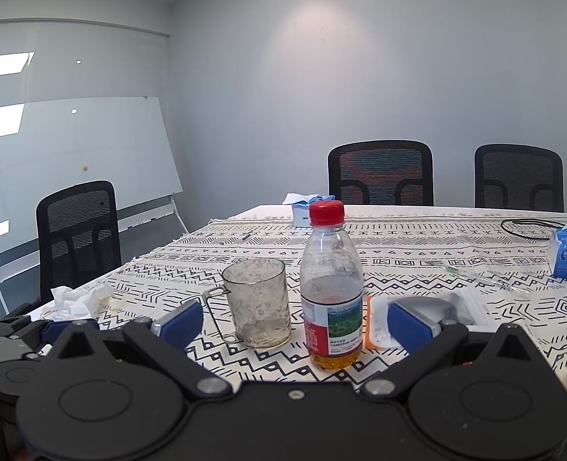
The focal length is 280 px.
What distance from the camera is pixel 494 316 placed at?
30.1 centimetres

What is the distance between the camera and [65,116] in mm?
1426

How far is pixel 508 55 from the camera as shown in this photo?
3.663 ft

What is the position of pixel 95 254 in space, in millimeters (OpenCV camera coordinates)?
(-714, 87, 917)

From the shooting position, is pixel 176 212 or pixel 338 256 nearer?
pixel 338 256

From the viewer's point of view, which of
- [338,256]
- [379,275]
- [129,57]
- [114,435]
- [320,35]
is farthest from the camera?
[129,57]

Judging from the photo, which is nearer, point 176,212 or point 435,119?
point 435,119

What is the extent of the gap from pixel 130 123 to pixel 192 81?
68.2cm

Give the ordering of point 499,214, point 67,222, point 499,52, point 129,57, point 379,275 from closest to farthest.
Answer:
point 379,275 < point 499,214 < point 67,222 < point 499,52 < point 129,57

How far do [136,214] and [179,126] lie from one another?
927 millimetres

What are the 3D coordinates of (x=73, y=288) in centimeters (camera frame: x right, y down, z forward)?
(-84.7, 22.6, 91.0)

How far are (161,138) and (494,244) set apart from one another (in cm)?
237.3

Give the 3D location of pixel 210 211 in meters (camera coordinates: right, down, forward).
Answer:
(-0.628, -0.162, 2.412)

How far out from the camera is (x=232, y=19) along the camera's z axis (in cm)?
190.6

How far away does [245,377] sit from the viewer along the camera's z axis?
0.282 metres

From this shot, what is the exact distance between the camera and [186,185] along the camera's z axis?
8.059 ft

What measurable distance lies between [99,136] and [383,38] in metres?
2.066

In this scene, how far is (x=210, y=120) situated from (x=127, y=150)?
0.727 m

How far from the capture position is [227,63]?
202.4 cm

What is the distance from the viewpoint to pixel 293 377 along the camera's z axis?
274mm

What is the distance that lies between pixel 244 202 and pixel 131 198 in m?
0.891

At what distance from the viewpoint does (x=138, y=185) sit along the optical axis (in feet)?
6.402
